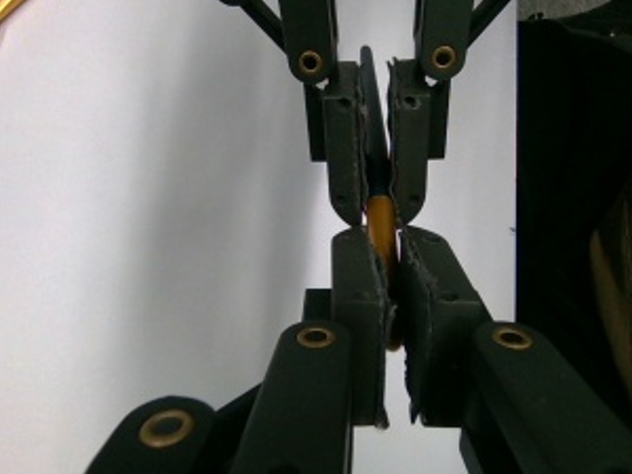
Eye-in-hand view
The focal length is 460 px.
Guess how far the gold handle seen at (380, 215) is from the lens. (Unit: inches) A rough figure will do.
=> Close to 4 inches.
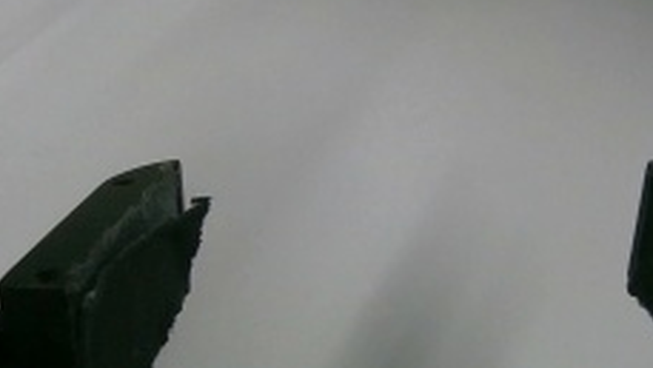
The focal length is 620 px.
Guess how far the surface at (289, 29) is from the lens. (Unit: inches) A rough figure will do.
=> Close to 10 inches.
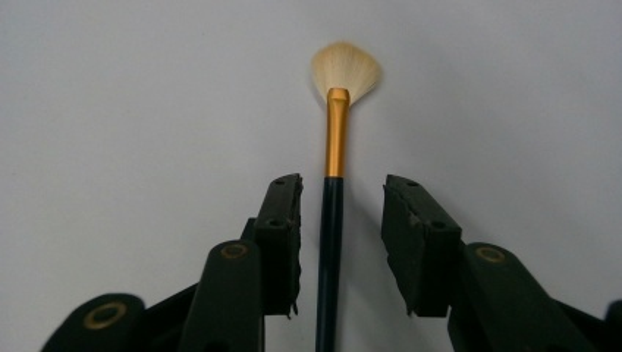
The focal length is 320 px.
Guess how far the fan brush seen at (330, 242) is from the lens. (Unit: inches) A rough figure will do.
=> Close to 5 inches.
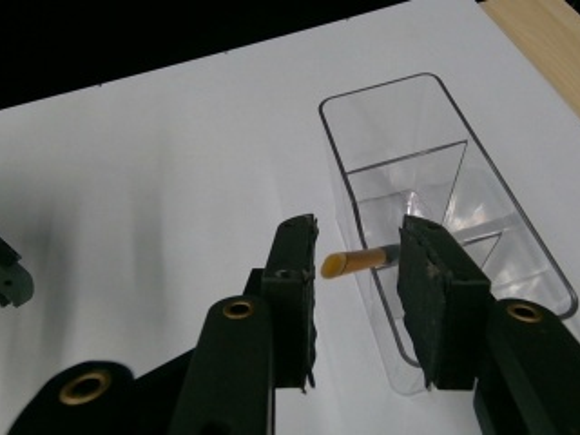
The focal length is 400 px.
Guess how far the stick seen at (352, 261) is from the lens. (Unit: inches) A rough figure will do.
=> Close to 5 inches.
